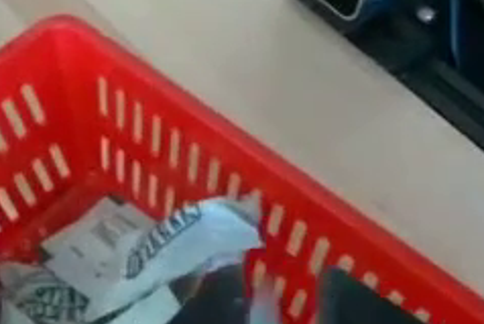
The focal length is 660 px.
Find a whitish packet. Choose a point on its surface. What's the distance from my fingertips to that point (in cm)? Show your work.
Where the fingertips would meet: at (284, 296), depth: about 11.0 cm
Whitish packet: at (202, 239), depth: about 16.4 cm
Ahead = object depth - fingertip depth = 16.4 - 11.0 = 5.4 cm
Right of the fingertips: about -1.5 cm
Down from the fingertips: about -0.5 cm
Total distance = sqrt(ahead^2 + right^2 + down^2) = sqrt(5.4^2 + (-1.5)^2 + (-0.5)^2) = 5.6 cm
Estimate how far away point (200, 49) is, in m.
0.254
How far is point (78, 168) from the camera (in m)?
0.211
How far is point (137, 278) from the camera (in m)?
0.171
